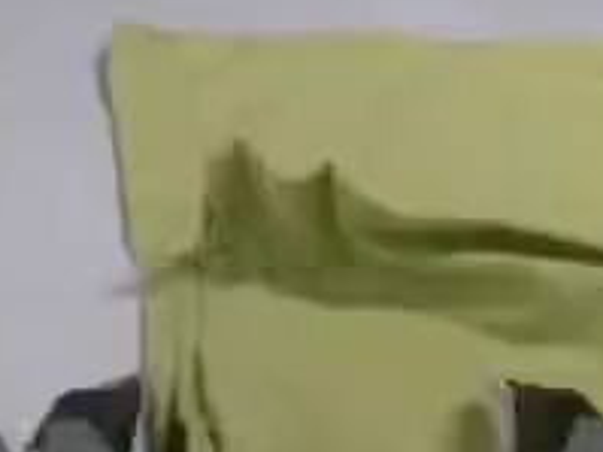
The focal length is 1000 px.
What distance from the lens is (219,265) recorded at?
29.3 cm

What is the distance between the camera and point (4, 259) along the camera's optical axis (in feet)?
0.928

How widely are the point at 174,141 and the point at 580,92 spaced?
0.182 metres

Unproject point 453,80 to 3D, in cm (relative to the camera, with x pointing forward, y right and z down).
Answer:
(42.7, 6.4, -6.2)

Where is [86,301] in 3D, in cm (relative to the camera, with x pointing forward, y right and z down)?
(27.0, -5.8, 2.0)

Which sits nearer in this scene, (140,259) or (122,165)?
(140,259)

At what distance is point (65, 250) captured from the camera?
289 mm

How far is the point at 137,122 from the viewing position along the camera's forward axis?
0.358 meters

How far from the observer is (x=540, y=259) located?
0.974ft

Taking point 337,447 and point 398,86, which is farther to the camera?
point 398,86

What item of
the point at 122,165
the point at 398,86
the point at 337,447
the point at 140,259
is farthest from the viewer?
the point at 398,86

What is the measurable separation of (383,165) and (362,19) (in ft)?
0.519

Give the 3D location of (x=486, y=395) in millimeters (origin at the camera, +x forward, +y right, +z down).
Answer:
(257, 46, 42)

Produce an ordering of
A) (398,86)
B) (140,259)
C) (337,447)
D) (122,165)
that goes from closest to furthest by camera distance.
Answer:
(337,447) < (140,259) < (122,165) < (398,86)

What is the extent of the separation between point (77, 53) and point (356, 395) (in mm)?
234

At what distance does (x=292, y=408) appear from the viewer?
0.243 metres

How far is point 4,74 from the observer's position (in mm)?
396

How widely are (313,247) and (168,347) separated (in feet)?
0.205

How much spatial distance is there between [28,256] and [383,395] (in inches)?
4.30

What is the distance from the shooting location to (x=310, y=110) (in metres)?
0.387

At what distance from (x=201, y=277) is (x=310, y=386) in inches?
2.11

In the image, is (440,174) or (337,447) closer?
(337,447)

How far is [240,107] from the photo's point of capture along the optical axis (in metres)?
0.383
